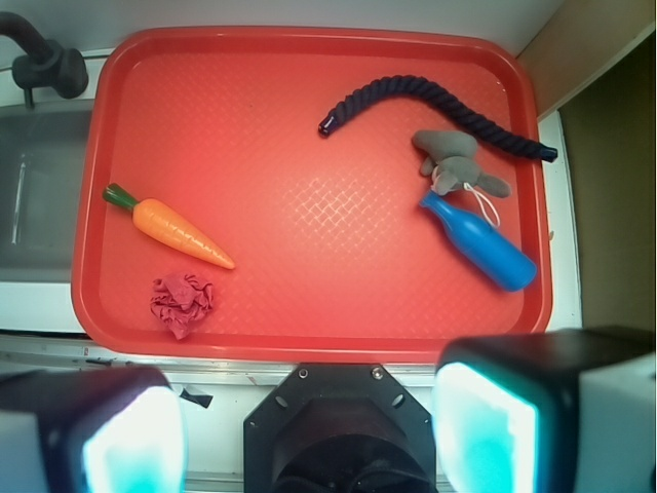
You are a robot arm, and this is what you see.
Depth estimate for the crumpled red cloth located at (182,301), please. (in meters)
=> 0.269 m
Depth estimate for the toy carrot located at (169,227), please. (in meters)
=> 0.282 m
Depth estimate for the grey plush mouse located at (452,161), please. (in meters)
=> 0.273 m
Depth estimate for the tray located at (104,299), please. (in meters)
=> 0.291 m
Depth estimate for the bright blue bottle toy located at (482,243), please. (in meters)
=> 0.274 m
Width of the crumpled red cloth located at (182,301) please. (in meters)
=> 0.048 m
